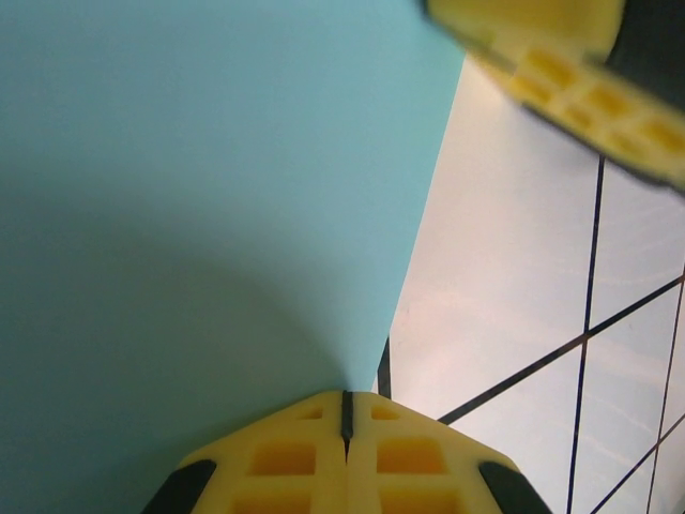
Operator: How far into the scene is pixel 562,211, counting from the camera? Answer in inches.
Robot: Depth: 5.3 inches.
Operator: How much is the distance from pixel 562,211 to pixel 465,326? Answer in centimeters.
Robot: Around 5.3 centimeters, point to point.
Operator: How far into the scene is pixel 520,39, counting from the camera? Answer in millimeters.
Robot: Roughly 71 millimeters.
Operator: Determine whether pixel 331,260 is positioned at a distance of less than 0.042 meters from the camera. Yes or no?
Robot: no
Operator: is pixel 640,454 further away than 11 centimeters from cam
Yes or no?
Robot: yes
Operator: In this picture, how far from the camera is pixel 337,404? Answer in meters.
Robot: That's 0.084 meters.
